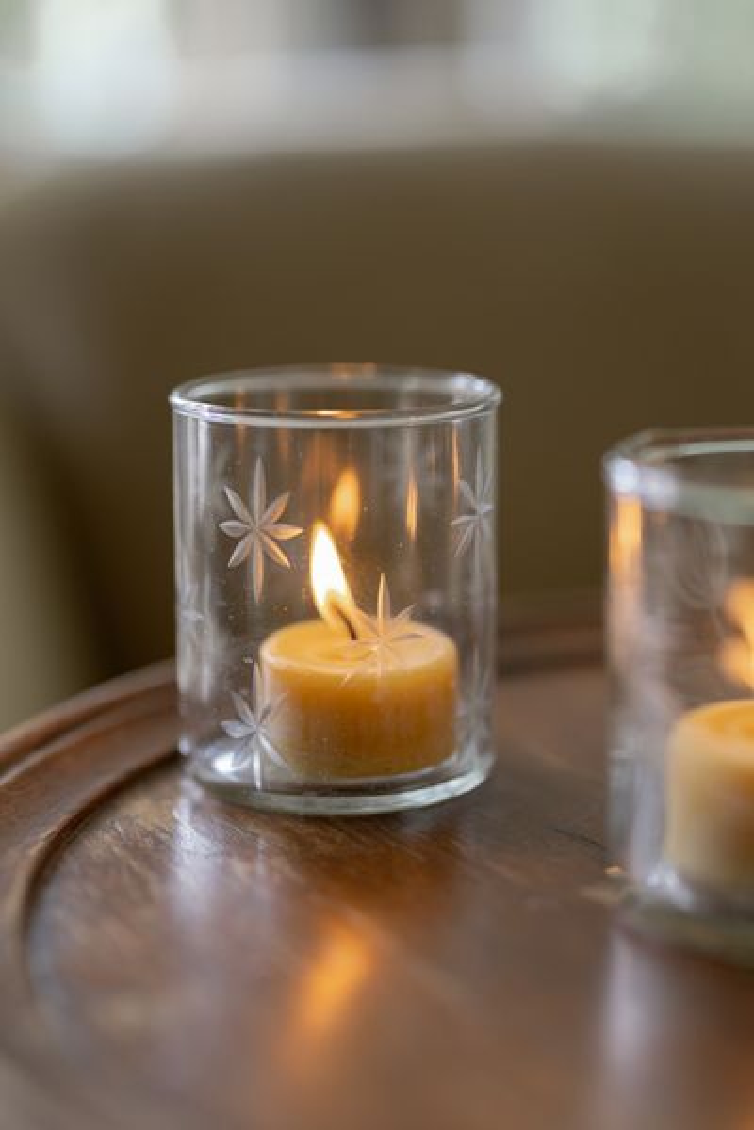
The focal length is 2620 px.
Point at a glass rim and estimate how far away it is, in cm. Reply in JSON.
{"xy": [332, 379], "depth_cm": 53.3}
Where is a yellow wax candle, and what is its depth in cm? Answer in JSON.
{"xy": [359, 684], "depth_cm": 47.5}
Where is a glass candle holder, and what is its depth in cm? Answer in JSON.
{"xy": [334, 584], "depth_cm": 48.0}
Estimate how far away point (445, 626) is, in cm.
49.0
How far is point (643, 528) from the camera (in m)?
0.424
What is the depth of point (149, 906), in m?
0.437
